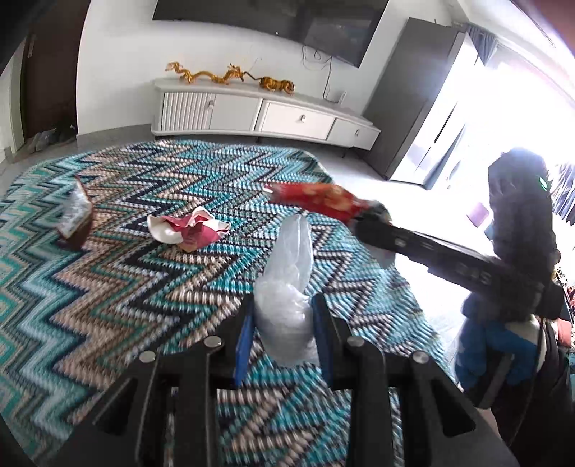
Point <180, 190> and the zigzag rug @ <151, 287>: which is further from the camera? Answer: Point <180, 190>.
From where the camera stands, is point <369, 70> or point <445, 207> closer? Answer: Point <369, 70>.
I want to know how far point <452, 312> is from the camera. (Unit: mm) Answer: 978 mm.
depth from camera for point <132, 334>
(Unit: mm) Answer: 121 mm.
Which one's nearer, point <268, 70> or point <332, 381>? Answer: Point <332, 381>.
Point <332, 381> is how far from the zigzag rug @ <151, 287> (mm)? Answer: 151 mm.
